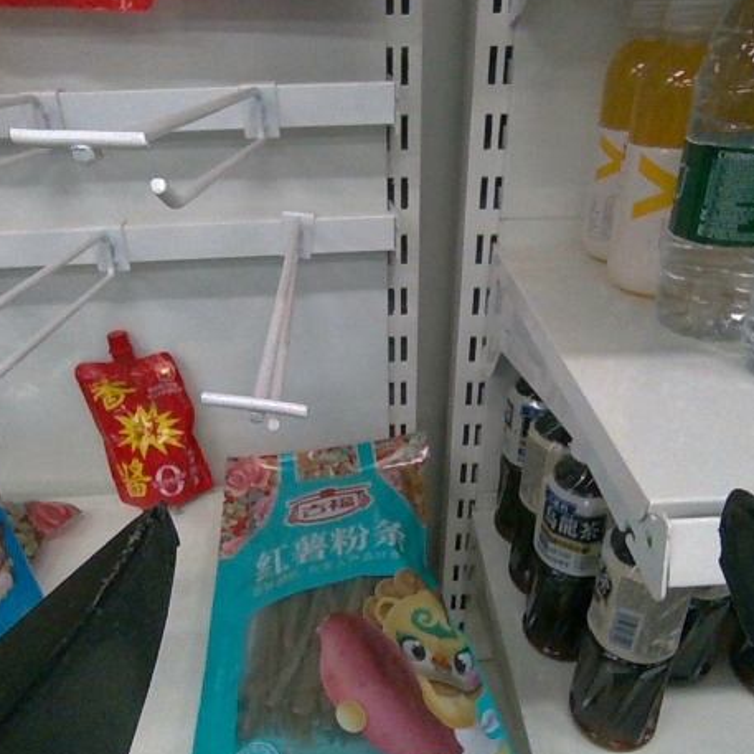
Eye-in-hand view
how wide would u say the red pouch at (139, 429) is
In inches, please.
Approx. 3.5 in
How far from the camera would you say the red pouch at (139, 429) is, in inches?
Approx. 23.8 in
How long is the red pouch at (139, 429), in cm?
Approx. 17.5 cm
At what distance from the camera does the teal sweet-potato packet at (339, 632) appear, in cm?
Approx. 44.6 cm
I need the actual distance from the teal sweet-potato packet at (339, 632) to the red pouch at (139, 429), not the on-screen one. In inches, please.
Approx. 11.0 in
